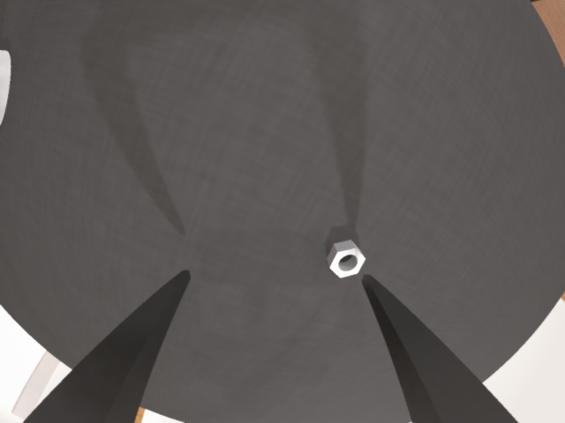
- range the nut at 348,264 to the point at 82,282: 23.4 centimetres
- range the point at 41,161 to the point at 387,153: 25.1 centimetres
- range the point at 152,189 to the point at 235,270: 7.3 centimetres
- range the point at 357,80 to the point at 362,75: 0.5 centimetres
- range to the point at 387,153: 11.2 centimetres
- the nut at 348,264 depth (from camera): 13.4 centimetres
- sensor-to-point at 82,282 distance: 14.3 centimetres
